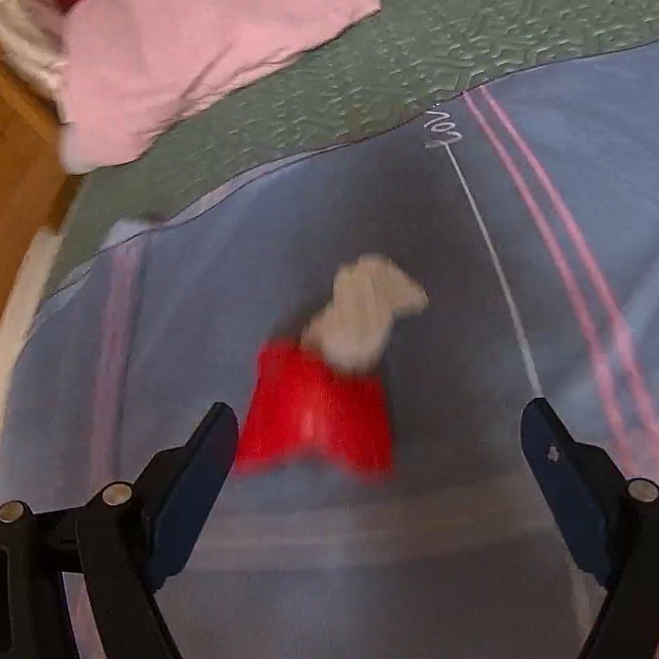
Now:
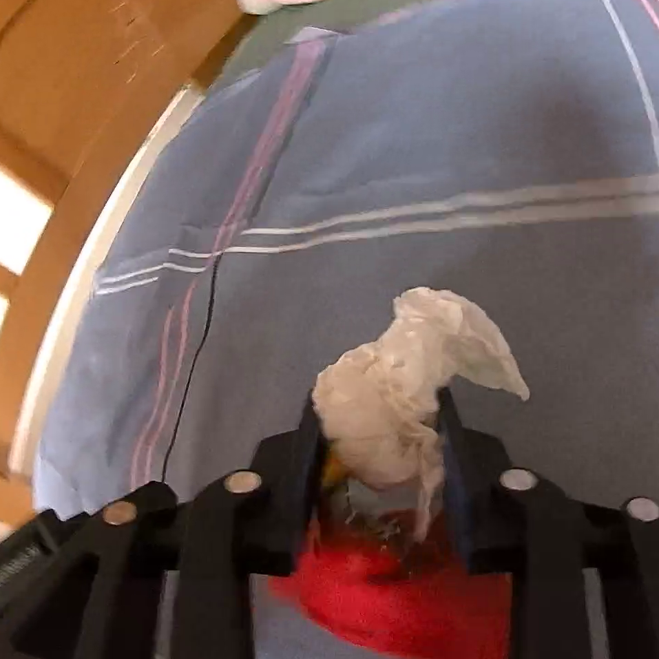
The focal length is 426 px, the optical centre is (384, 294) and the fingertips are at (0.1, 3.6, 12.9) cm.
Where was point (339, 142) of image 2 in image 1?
[178, 409]
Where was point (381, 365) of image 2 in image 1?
out of view
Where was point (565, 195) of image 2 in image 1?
[446, 513]
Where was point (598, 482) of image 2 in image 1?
out of view
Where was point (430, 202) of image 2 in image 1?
[294, 524]
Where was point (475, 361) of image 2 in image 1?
out of view
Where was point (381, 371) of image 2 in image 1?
out of view
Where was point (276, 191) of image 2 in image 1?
[128, 478]
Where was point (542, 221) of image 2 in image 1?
[429, 555]
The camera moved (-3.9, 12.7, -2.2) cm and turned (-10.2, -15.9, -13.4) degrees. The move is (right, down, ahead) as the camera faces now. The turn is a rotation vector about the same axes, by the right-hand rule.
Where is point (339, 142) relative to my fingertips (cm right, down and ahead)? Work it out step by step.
Match in image 1: (178, 409)
Lens distortion: too large to triangulate
Depth by eye ≈ 31.5 cm
Right of the camera ≈ -3.5 cm
Down from the camera ≈ -11.8 cm
Offset = (right, down, depth) - fingertips = (-3.5, -11.8, 31.5) - (0.1, 3.6, 12.9) = (-3.6, -15.4, 18.6) cm
Would the fingertips close on that exact spot? no
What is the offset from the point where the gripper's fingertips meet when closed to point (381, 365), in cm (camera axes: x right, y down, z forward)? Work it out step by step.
Match in image 1: out of view, so can't triangulate
Depth by eye ≈ 11.1 cm
Right of the camera = (x - centre x) × depth / focal length = (381 - 384) × 11.1 / 426 = -0.1 cm
Down from the camera = (y - centre y) × depth / focal length = (365 - 294) × 11.1 / 426 = 1.9 cm
Offset = (right, down, depth) - fingertips = (-0.1, 1.9, 11.1) - (0.1, 3.6, 12.9) = (-0.2, -1.7, -1.8) cm
Would the fingertips close on that exact spot? no
